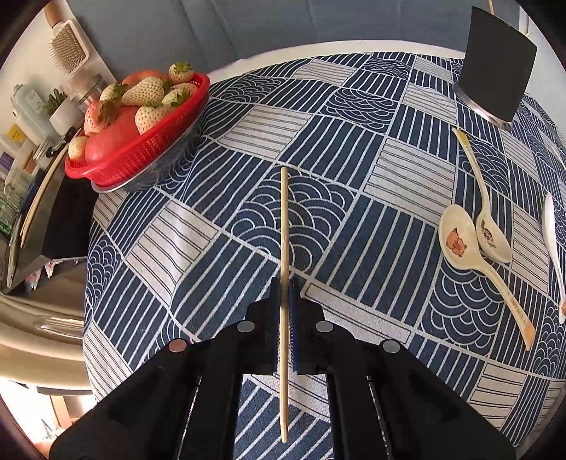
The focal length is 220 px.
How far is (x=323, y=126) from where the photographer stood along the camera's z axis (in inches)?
7.45

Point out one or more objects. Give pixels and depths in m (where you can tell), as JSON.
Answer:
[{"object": "smaller cartoon spoon", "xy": [490, 230]}, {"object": "red fruit basket", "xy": [142, 156], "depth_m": 0.143}, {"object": "blue patterned tablecloth", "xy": [354, 241], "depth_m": 0.138}, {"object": "pig cartoon", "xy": [460, 244], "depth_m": 0.117}, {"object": "plain white spoon", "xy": [554, 248]}]

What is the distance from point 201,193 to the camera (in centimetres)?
17.8

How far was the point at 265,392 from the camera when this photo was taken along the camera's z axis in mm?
106

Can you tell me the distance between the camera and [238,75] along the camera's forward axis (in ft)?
0.93

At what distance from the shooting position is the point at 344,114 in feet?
0.63

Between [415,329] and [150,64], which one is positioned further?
[150,64]

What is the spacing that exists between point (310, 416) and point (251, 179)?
0.18 m

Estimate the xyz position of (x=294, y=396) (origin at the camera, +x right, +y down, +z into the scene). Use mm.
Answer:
(7, 99, 102)

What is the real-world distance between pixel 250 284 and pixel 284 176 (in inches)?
3.35

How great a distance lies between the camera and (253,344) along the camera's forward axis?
0.232 feet

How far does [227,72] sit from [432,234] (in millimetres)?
392

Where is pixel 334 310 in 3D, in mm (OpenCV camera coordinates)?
(31, 48, 121)

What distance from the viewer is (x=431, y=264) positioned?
120mm

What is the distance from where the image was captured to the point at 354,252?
0.441ft

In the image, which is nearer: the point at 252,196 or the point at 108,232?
the point at 252,196

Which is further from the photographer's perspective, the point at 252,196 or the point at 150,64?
the point at 150,64

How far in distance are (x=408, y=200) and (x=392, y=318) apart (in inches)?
3.39
